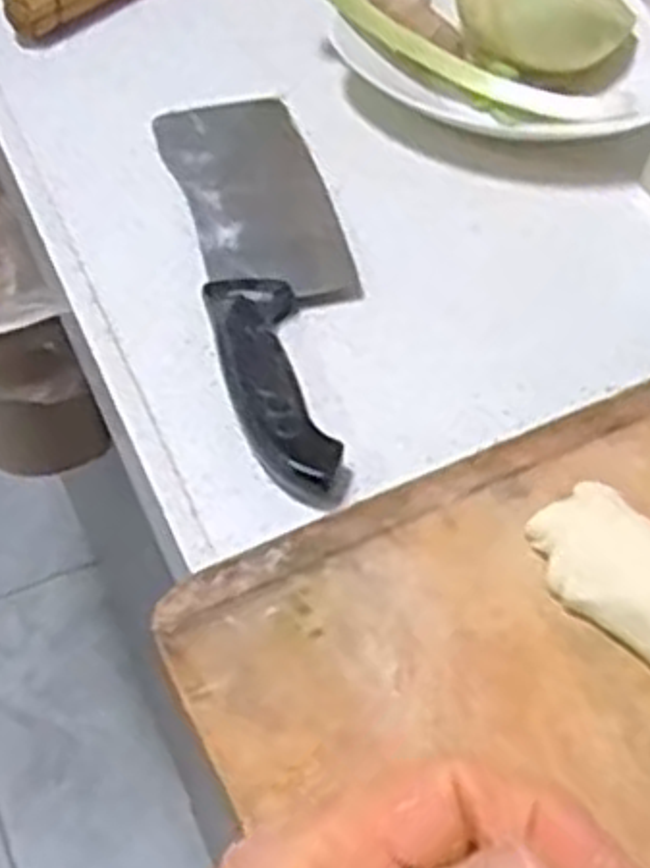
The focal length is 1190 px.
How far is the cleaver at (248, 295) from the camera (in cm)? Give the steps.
Edge pixels: (225, 102), (338, 501)
Actual span ≈ 21.9 cm
Span in pixels = √((338 − 225)² + (501 − 102)²) = 415 px
Distance = focal length × actual span ÷ span in pixels = 1190 × 21.9 ÷ 415 = 62.8 cm
